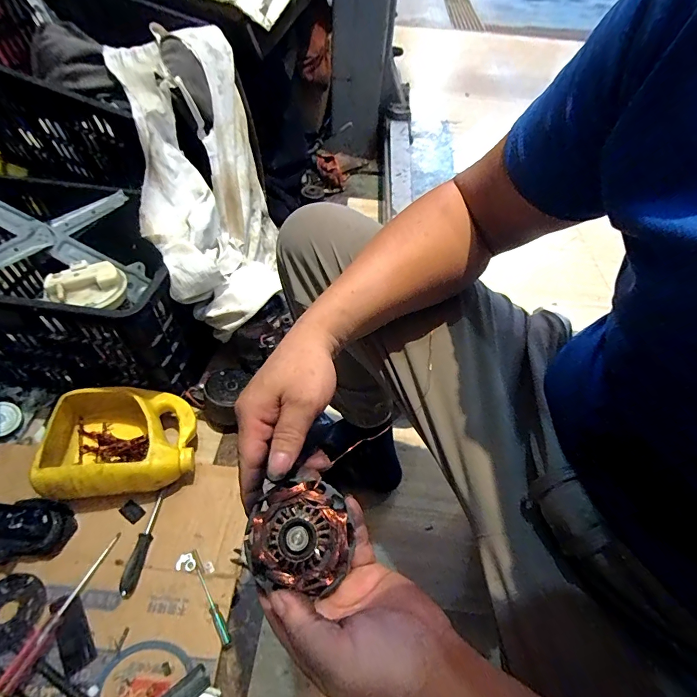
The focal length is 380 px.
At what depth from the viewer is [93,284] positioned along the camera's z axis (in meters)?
0.64

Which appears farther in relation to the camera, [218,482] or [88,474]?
[218,482]

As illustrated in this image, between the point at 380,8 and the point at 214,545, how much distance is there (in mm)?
1610

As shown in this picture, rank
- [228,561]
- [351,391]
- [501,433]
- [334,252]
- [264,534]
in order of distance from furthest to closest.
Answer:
[228,561]
[351,391]
[334,252]
[501,433]
[264,534]

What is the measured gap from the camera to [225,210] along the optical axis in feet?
2.82

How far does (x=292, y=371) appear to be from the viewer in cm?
28.2

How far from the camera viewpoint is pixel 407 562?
634 millimetres

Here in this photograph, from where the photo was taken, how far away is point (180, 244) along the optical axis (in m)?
0.67

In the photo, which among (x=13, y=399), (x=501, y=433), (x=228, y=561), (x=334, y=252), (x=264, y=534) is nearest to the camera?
(x=264, y=534)

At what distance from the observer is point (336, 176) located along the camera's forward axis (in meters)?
1.42

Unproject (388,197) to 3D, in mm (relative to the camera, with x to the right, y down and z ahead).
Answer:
(123, -462, 1157)

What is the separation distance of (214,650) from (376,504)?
315mm

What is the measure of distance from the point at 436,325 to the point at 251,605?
516 mm

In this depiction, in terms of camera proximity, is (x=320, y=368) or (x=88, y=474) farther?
(x=88, y=474)

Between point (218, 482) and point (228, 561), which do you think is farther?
point (218, 482)

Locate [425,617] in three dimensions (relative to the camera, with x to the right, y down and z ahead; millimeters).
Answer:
(49, 171, 239)

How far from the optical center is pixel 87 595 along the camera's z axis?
21.94 inches

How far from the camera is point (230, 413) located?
75.4 centimetres

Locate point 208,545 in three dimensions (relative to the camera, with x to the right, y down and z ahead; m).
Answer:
(-0.227, 0.319, 0.612)

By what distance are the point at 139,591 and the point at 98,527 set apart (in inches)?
5.20

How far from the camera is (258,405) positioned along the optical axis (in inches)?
10.82

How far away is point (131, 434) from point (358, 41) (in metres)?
1.41

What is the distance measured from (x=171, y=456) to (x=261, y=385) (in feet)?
1.41
